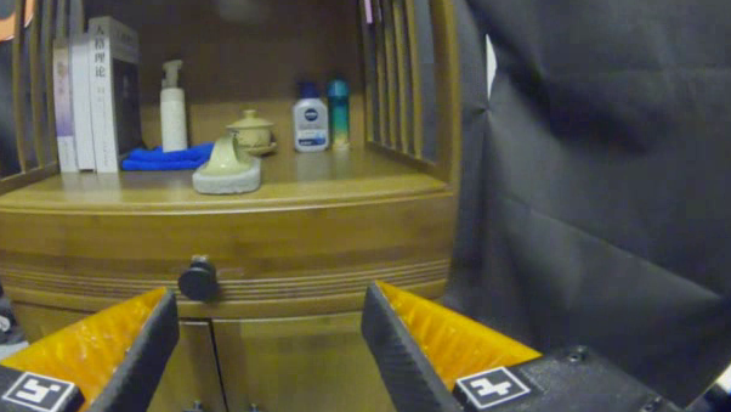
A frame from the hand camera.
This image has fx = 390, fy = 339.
Q: Give me the range from the camera to the shut drawer at (224, 247). Roughly is fine.
A: 15 inches
Q: How far does the camera sit from pixel (595, 230)? Roughly is fine.
A: 28 inches
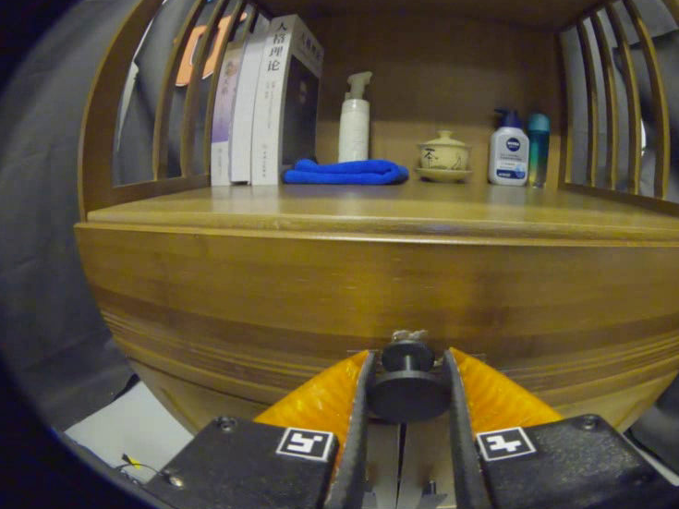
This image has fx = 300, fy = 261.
Q: Give me the range from the camera to the folded blue cloth at (345, 173). Roughly is fine.
A: 13 inches
Q: How far does the camera sit from the white pump bottle at (354, 122)? Roughly is fine.
A: 16 inches
